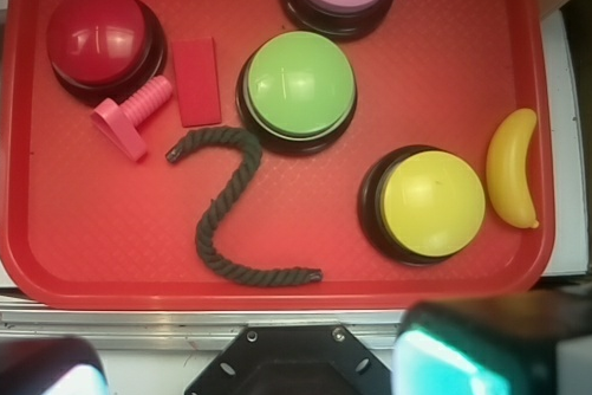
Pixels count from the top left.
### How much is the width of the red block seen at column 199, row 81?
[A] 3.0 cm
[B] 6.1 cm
A

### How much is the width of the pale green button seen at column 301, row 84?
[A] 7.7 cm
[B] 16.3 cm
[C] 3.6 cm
A

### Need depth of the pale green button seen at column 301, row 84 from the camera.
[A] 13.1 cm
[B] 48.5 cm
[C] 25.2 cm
C

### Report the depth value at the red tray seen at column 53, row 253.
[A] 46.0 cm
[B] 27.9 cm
B

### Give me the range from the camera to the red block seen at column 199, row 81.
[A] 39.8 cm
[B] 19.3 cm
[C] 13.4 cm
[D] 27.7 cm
D

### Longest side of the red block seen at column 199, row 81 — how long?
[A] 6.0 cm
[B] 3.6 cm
A

